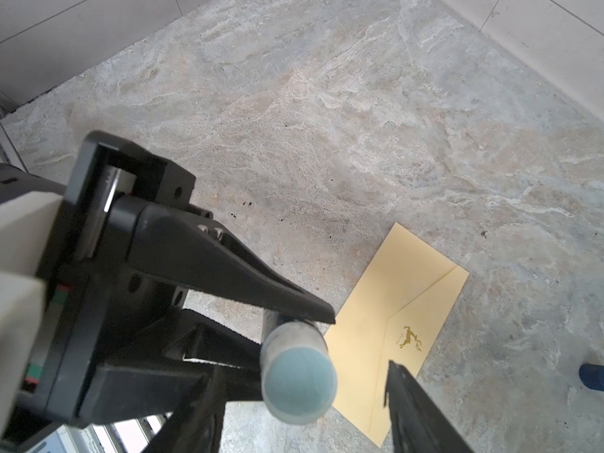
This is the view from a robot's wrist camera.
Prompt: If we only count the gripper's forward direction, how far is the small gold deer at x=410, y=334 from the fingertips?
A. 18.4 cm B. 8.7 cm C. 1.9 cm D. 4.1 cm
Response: A.

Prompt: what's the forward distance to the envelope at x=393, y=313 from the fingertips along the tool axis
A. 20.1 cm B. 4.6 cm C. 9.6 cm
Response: A.

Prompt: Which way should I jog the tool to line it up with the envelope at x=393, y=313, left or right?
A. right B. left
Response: A.

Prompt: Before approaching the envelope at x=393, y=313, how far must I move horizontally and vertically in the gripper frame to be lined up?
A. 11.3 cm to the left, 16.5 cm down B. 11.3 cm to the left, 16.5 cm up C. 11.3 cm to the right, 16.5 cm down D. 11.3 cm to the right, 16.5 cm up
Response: C.

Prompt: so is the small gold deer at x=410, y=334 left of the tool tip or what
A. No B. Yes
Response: A.

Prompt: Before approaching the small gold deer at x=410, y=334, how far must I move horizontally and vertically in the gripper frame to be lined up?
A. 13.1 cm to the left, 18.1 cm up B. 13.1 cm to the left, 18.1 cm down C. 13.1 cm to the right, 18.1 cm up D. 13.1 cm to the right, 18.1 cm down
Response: D.

